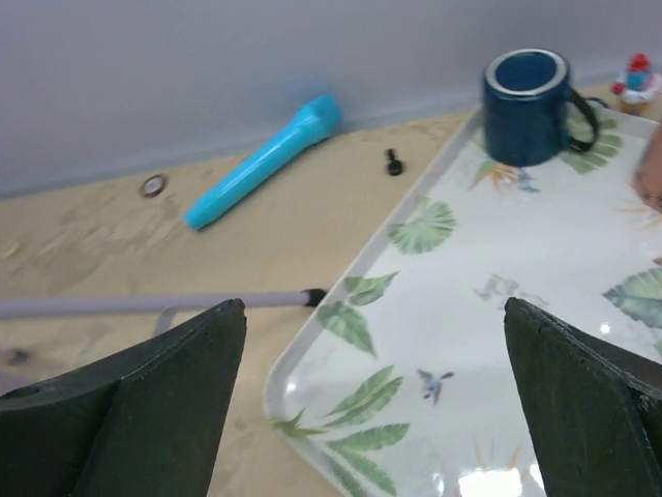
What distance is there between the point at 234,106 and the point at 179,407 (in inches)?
22.07

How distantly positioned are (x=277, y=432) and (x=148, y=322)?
0.704ft

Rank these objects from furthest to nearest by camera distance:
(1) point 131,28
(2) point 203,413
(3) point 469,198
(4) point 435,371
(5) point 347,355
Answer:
(1) point 131,28 > (3) point 469,198 > (5) point 347,355 > (4) point 435,371 > (2) point 203,413

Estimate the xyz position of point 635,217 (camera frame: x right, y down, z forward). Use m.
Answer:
(0.278, -0.028, 0.382)

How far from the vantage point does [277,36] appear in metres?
0.516

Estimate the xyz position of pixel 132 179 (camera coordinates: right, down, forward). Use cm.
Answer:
(-28.5, -9.9, 68.1)

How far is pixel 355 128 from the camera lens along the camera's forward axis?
0.581m

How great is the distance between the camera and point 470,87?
0.546 metres

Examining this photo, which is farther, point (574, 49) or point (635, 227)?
point (574, 49)

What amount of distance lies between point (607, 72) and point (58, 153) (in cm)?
77.5

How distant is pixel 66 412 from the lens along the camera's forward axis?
0.068m

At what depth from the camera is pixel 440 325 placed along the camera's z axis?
0.396 m

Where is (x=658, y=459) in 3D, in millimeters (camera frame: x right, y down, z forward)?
(50, 32, 63)

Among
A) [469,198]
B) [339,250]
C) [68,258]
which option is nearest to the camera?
[469,198]

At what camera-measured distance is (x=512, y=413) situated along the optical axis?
33.8cm

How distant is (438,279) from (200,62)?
15.16 inches

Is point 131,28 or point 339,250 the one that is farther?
point 131,28

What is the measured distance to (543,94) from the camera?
1.271 feet

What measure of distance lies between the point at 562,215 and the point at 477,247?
0.086 metres

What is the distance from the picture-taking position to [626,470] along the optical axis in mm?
70

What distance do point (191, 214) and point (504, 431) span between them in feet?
1.360

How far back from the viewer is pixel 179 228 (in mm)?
592

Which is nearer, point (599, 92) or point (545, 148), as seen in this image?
point (545, 148)
